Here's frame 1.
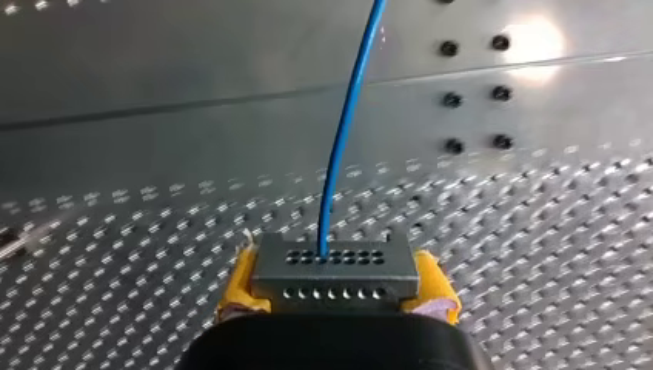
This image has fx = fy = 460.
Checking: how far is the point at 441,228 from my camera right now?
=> 31.9 cm
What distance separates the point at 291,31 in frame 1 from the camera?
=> 27.9 cm
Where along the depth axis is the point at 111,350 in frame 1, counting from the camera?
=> 36.0 cm
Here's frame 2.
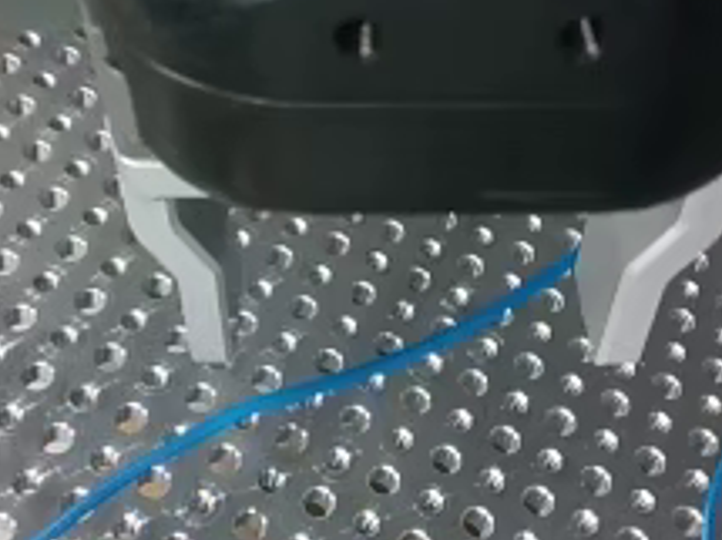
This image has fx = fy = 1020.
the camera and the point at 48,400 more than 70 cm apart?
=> No
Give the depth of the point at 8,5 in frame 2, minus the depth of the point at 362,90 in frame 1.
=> 7.0 cm
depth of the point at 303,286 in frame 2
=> 31.5 cm
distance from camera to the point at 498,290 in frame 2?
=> 33.0 cm
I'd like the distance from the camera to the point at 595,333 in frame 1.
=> 34.2 cm
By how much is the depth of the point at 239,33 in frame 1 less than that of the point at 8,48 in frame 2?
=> 6.7 cm
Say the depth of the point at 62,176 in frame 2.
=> 32.1 cm
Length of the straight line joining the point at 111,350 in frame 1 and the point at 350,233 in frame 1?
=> 20.9 cm
